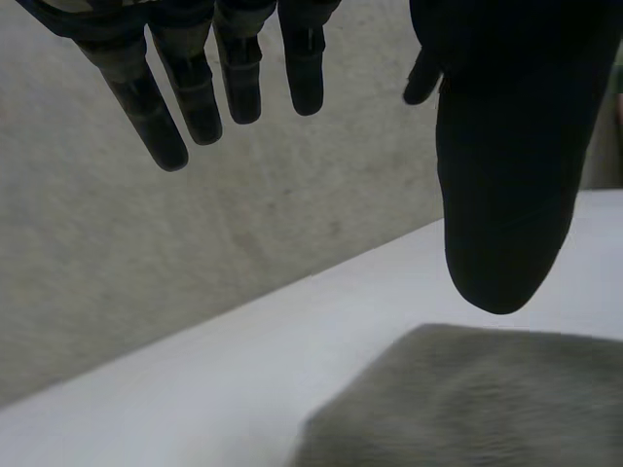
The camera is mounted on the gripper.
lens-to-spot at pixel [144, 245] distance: 61.9 cm
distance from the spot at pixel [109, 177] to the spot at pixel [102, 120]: 8.8 cm
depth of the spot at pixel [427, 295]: 48.9 cm
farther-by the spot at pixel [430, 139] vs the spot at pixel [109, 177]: 25.7 cm
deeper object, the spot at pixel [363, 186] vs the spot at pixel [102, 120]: The spot at pixel [363, 186]
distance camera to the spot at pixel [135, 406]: 43.9 cm
